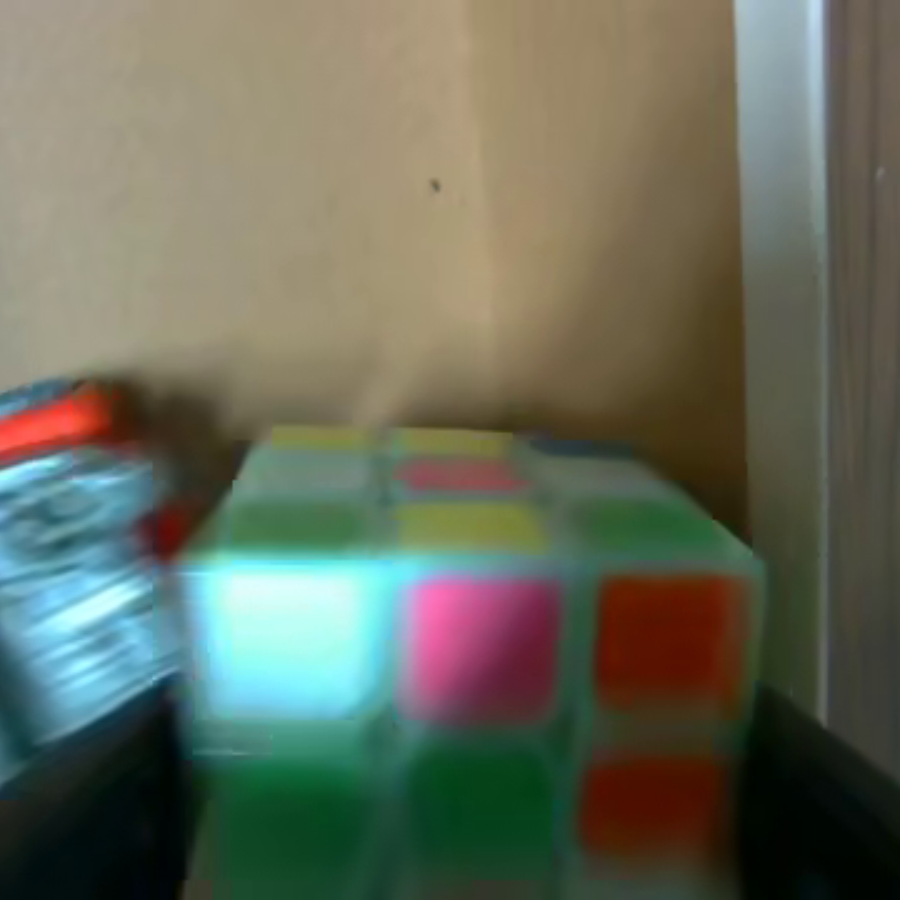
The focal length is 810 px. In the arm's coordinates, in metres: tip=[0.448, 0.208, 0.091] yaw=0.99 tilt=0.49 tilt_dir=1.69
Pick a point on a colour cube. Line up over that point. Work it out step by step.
Colour cube: pixel (473, 653)
Where the gripper would land: (463, 744)
Gap right in the picture: about -0.004 m
Gap up in the picture: about 0.015 m
Picture right, in the arm's axes = (cos(yaw), sin(yaw)) = (cos(0.99), sin(0.99)) = (0.549, 0.836)
Picture up, in the arm's axes = (-sin(yaw), cos(yaw)) = (-0.836, 0.549)
Move = gap right * picture right + gap up * picture up = -0.004 * (0.549, 0.836) + 0.015 * (-0.836, 0.549) = (-0.015, 0.005) m
Goal = tip + move = (0.448, 0.208) + (-0.015, 0.005) = (0.433, 0.213) m
Distance to move = sqrt((-0.015)^2 + 0.005^2) = 0.016 m
Lined up to begin with (within 0.02 m)? 0.016 < 0.02, so yes
